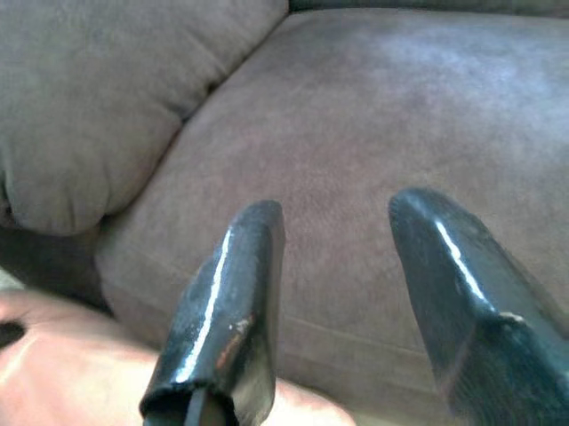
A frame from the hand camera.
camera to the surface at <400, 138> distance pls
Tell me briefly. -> Measured from the camera, the surface at <400, 138> is 0.29 metres away.
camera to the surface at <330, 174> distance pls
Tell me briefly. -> Measured from the camera, the surface at <330, 174> is 0.27 metres away.
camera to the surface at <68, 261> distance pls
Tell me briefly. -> Measured from the camera, the surface at <68, 261> is 0.33 metres away.
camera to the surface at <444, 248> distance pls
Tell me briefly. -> Measured from the camera, the surface at <444, 248> is 0.07 metres away.
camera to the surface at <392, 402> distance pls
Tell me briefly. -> Measured from the camera, the surface at <392, 402> is 0.28 metres away.
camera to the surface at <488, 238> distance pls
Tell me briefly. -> Measured from the camera, the surface at <488, 238> is 0.07 metres away.
